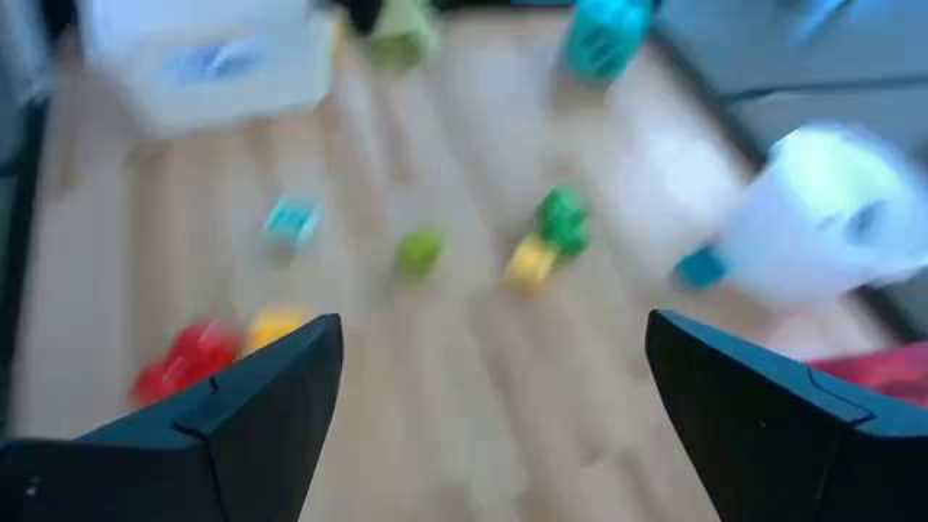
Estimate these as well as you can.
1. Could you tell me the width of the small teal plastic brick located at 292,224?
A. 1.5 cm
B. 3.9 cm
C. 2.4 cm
B. 3.9 cm
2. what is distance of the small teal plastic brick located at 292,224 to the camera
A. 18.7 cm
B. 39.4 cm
B. 39.4 cm
